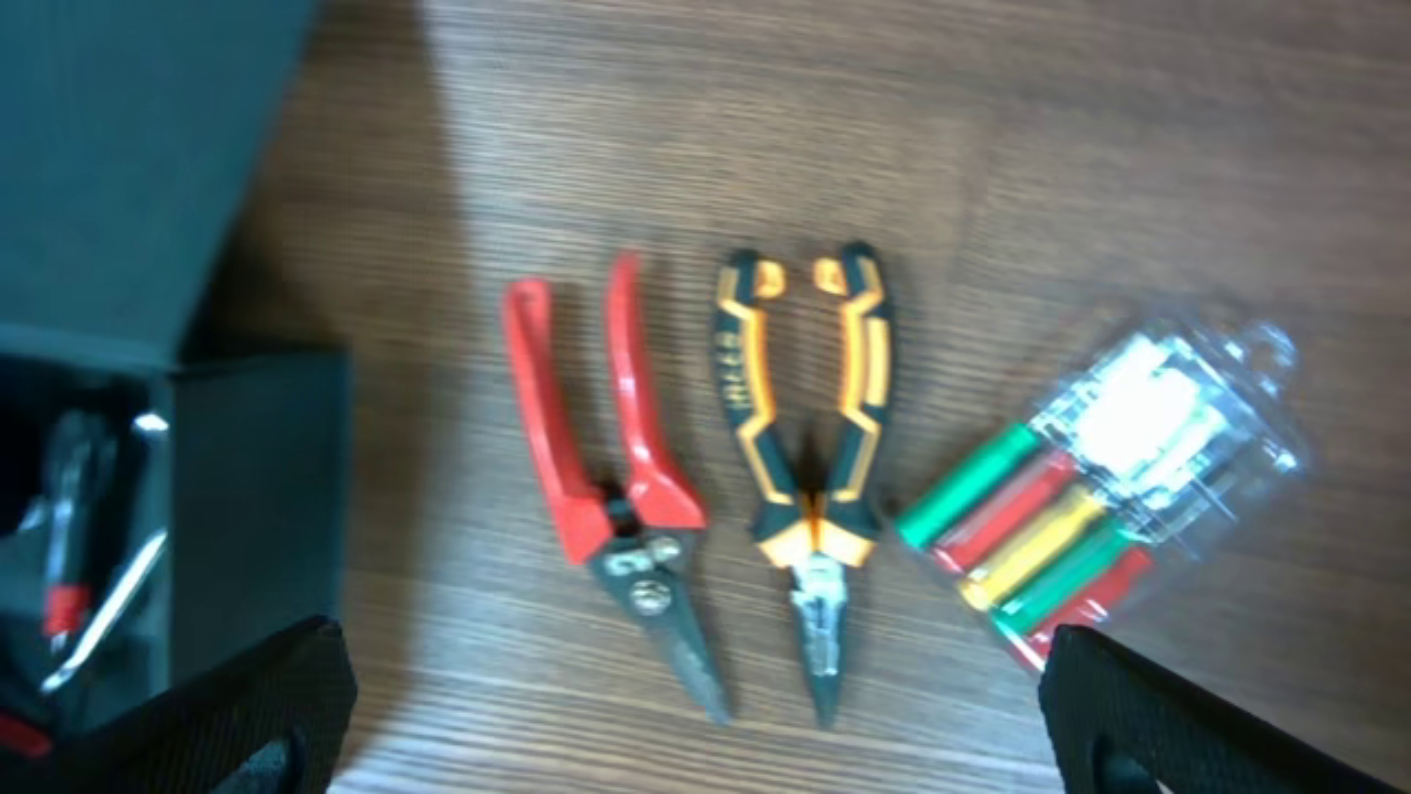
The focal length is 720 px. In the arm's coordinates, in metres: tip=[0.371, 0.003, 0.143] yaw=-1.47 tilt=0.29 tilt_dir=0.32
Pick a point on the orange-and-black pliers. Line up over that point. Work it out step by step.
Orange-and-black pliers: at (629, 528)
Going straight down, the gripper lands at: (728, 443)
Error right in the image: about -0.034 m
Error up in the image: about -0.033 m
Image right, in the arm's axes = (cos(yaw), sin(yaw)) = (cos(-1.47), sin(-1.47)) = (0.101, -0.995)
Image up, in the arm's axes = (-sin(yaw), cos(yaw)) = (0.995, 0.101)
Move = error right * image right + error up * image up = -0.034 * (0.101, -0.995) + (-0.033) * (0.995, 0.101) = (-0.036, 0.030) m
New position = tip + move = (0.371, 0.003) + (-0.036, 0.030) = (0.335, 0.033) m
Distance to move = sqrt((-0.036)^2 + 0.030^2) = 0.047 m
Already lined up (within 0.02 m)? 0.047 >= 0.02, so no
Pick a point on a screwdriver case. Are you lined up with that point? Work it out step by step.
Screwdriver case: at (1094, 499)
Going straight down, the gripper lands at: (728, 443)
Error right in the image: about 0.118 m
Error up in the image: about -0.017 m
Image right, in the arm's axes = (cos(yaw), sin(yaw)) = (cos(-1.47), sin(-1.47)) = (0.101, -0.995)
Image up, in the arm's axes = (-sin(yaw), cos(yaw)) = (0.995, 0.101)
Move = error right * image right + error up * image up = 0.118 * (0.101, -0.995) + (-0.017) * (0.995, 0.101) = (-0.005, -0.119) m
New position = tip + move = (0.371, 0.003) + (-0.005, -0.119) = (0.366, -0.116) m
Distance to move = sqrt((-0.005)^2 + (-0.119)^2) = 0.119 m
Lined up (within 0.02 m)? 0.119 >= 0.02, so no
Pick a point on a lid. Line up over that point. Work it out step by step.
Lid: at (144, 80)
Going straight down, the gripper lands at: (728, 443)
Error right in the image: about -0.168 m
Error up in the image: about 0.107 m
Image right, in the arm's axes = (cos(yaw), sin(yaw)) = (cos(-1.47), sin(-1.47)) = (0.101, -0.995)
Image up, in the arm's axes = (-sin(yaw), cos(yaw)) = (0.995, 0.101)
Move = error right * image right + error up * image up = -0.168 * (0.101, -0.995) + 0.107 * (0.995, 0.101) = (0.089, 0.178) m
New position = tip + move = (0.371, 0.003) + (0.089, 0.178) = (0.460, 0.181) m
Distance to move = sqrt(0.089^2 + 0.178^2) = 0.199 m
Already lined up (within 0.02 m)? 0.199 >= 0.02, so no
